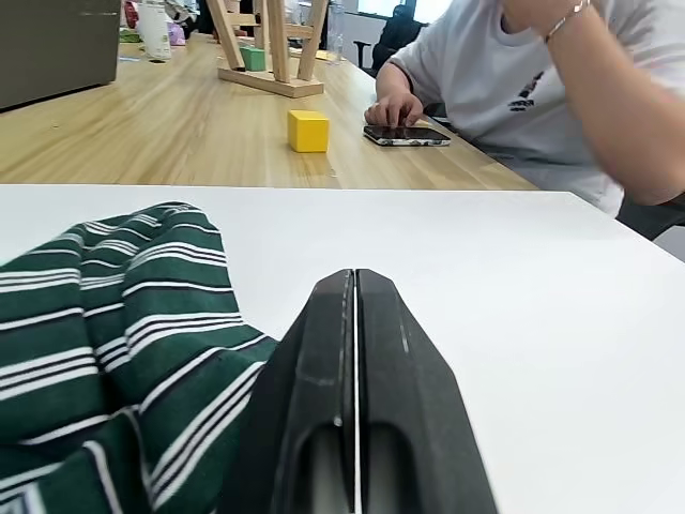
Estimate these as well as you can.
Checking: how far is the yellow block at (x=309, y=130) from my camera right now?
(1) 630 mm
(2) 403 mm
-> 2
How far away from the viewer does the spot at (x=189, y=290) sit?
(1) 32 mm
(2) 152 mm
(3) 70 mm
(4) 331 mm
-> 2
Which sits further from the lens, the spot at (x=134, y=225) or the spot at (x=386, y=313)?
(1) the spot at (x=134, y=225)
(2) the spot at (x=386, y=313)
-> 1
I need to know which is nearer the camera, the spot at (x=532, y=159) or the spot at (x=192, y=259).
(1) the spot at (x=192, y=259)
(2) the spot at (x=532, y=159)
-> 1
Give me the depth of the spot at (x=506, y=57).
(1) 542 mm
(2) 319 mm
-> 1
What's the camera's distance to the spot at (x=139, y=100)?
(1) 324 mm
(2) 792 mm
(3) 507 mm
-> 3
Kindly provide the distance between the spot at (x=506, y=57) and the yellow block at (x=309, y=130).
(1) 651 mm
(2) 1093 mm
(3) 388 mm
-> 3
